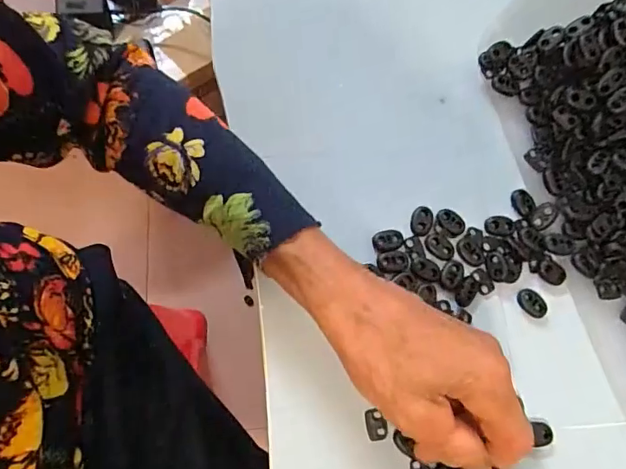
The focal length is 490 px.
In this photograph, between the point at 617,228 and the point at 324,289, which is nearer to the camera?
the point at 324,289

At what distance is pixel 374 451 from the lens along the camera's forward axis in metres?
0.310

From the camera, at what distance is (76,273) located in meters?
0.404

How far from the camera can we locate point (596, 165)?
361mm

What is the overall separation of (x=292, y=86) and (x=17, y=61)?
0.335m

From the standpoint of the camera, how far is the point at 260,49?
0.495 m

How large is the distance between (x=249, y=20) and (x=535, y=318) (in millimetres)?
356

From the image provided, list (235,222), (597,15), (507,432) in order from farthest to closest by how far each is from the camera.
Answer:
(597,15), (235,222), (507,432)

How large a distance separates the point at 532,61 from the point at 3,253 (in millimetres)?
429

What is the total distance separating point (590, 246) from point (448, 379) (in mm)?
188

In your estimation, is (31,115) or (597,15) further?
(597,15)

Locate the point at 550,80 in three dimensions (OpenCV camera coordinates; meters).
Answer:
(0.178, -0.116, 0.374)

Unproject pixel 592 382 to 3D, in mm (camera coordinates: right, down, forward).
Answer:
(189, 100, 339)

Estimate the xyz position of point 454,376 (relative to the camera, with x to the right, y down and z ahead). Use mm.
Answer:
(66, 66, 229)

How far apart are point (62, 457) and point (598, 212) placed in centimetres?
41.5

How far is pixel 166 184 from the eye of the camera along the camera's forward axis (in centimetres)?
29.0

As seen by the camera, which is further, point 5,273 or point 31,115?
point 5,273

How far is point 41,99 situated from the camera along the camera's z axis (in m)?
0.250

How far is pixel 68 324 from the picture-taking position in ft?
1.205

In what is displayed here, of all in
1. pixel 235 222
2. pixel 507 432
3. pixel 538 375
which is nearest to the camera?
pixel 507 432

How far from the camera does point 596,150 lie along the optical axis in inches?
14.29

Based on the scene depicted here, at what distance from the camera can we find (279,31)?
0.473 meters

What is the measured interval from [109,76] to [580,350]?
0.355 metres
